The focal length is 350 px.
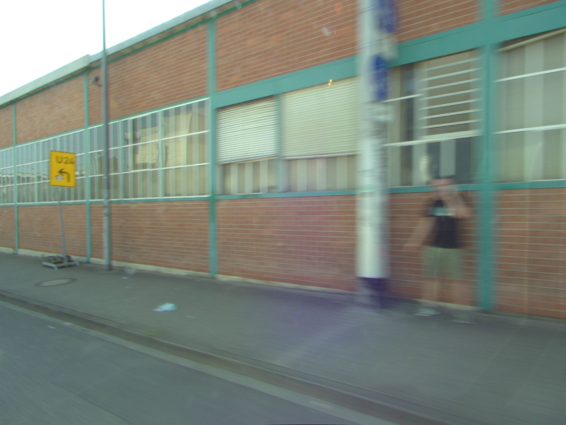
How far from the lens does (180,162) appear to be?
27.1 feet

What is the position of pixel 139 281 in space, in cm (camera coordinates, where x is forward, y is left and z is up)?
(741, 297, -138)

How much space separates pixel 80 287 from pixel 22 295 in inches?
35.4

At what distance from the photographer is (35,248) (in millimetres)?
12340

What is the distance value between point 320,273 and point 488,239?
101 inches

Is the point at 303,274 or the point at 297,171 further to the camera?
the point at 297,171

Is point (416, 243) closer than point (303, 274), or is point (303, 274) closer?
point (416, 243)

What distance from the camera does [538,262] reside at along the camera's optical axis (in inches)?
156

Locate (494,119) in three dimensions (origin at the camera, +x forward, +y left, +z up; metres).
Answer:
(4.22, -2.65, 1.12)

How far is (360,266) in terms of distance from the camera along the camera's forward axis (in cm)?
503

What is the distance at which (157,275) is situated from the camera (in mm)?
7947

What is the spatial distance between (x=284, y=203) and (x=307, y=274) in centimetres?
126

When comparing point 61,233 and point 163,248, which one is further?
point 61,233

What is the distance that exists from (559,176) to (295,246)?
12.7ft

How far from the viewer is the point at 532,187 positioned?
398cm

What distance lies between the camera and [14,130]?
13.3 m

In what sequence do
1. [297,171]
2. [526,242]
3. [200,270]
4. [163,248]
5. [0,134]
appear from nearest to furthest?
[526,242]
[297,171]
[200,270]
[163,248]
[0,134]

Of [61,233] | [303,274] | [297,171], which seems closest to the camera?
[303,274]

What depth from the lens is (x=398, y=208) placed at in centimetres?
495

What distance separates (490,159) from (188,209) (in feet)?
19.1

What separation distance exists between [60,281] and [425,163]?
25.5ft

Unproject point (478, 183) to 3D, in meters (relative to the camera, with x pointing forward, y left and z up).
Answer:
(4.51, -2.62, 0.38)

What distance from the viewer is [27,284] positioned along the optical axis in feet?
25.1
